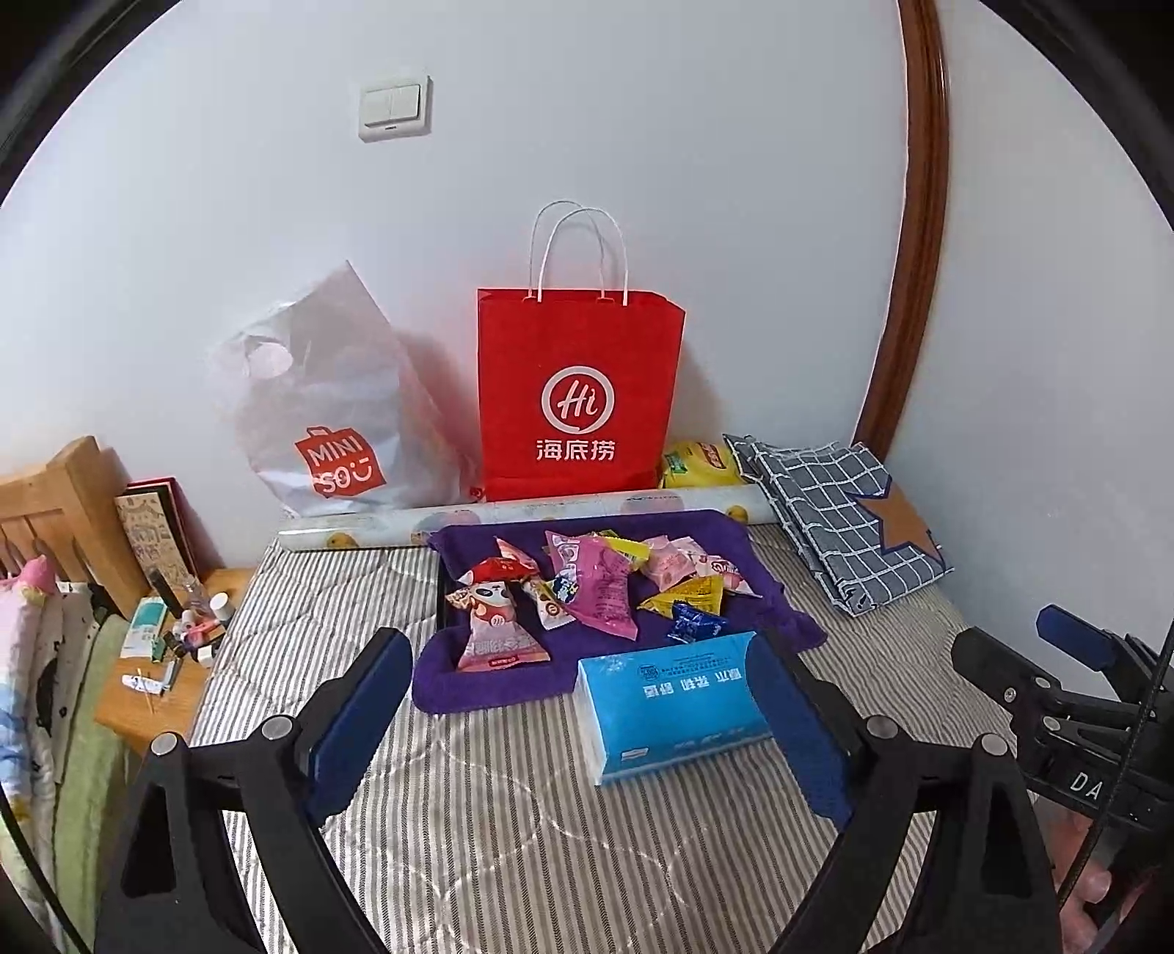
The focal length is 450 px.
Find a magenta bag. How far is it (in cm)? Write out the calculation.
Pixel: (602, 588)
Edges: (588, 535), (594, 628)
Apparent size = √((594 - 588)² + (628 - 535)²) = 93 px
Physical size ≈ 8.8 cm
Distance from the camera = focal length · physical size / apparent size = 450 · 8.8 / 93 = 42.6 cm
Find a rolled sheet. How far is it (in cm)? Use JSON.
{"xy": [514, 514], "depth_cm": 51.0}
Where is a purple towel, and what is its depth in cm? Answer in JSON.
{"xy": [778, 610], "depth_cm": 40.7}
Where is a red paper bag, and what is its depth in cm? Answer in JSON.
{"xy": [580, 397], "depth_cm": 50.9}
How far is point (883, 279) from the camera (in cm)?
56.2
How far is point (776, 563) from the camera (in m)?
0.523
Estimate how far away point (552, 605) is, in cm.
42.3
